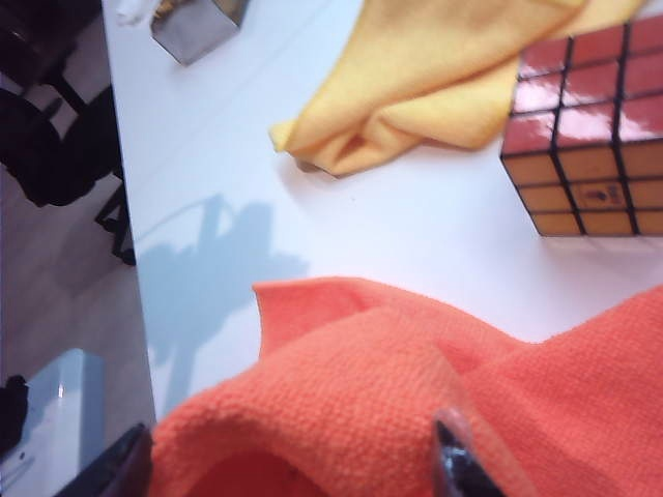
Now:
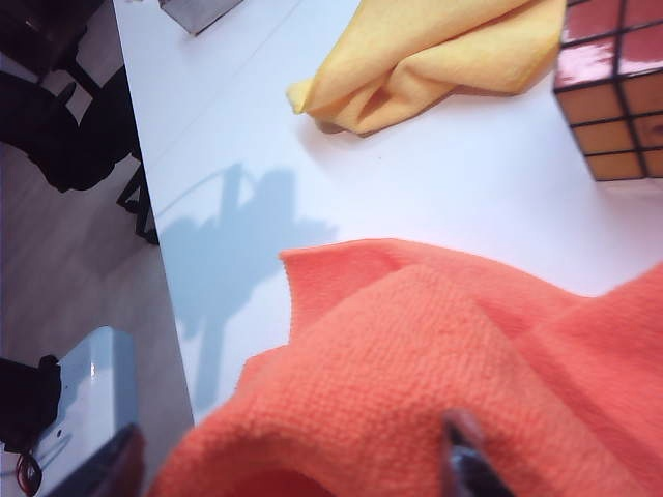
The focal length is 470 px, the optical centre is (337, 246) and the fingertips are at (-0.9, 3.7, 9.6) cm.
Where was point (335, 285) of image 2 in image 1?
[303, 318]
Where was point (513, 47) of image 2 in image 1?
[475, 107]
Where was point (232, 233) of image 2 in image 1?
[209, 262]
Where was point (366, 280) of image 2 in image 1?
[332, 315]
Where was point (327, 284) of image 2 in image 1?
[296, 317]
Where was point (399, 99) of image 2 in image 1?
[373, 146]
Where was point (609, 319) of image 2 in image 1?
[543, 366]
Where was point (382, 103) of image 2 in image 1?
[357, 148]
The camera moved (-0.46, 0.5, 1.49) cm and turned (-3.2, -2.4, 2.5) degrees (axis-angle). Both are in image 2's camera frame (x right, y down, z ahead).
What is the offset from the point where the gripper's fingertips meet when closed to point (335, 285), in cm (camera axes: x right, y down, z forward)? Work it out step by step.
Match in image 1: (303, 318)
Lens distortion: small, but the point shifts too little to triangulate reliably
Depth by eye ~ 22.5 cm
Right of the camera = (x - centre x) * depth / focal length = (335 - 337) * 22.5 / 470 = -0.1 cm
Down from the camera = (y - centre y) * depth / focal length = (285 - 246) * 22.5 / 470 = 1.9 cm
From the fingertips = (right, down, depth) - fingertips = (-0.1, 1.9, 22.5) - (-0.9, 3.7, 9.6) = (0.8, -1.8, 12.9) cm
If I closed now, would that point be between the fingertips? no
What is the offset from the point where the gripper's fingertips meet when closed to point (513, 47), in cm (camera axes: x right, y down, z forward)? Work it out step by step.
Match in image 1: (475, 107)
Lens distortion: small
Without the rotation = (475, 107) rotated by (3.2, 2.4, -2.5) degrees = (492, 69)
Parallax in y = 69 - 47 = 22 px
Pixels from centre = 69 - 246 = -177 px
Depth = (focal length * move down - pixels from centre * move ahead) / parallax = (470 * 0.5 - (-177) * 1.49) / 22 = (235 - (-263.73)) / 22 = 498.73 / 22 = 22.7 cm
Right of the camera = (x - centre x) * depth / focal length = (513 - 337) * 22.7 / 470 = 8.5 cm
Down from the camera = (y - centre y) * depth / focal length = (47 - 246) * 22.7 / 470 = -9.6 cm
From the fingertips = (right, down, depth) - fingertips = (8.5, -9.6, 22.7) - (-0.9, 3.7, 9.6) = (9.4, -13.3, 13.1) cm
If I closed now, would that point be between the fingertips? no
